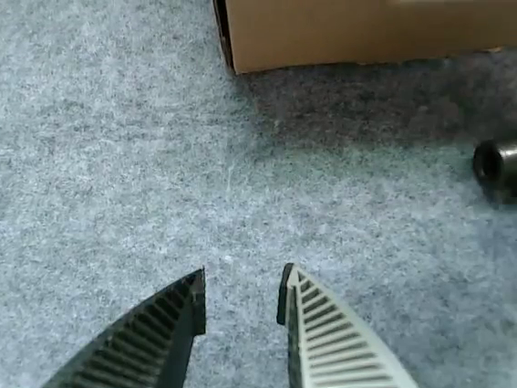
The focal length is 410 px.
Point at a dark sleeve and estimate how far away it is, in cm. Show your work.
Location: (498, 168)
Edge pixels: (494, 140), (494, 202)
Span in the image = 202 - 140 = 62 px
True span ≈ 2.1 cm
Distance = focal length · true span / span in the image = 410 · 2.1 / 62 = 13.9 cm
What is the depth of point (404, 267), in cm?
14.4
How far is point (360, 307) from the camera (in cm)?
14.3
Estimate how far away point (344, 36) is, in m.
0.132
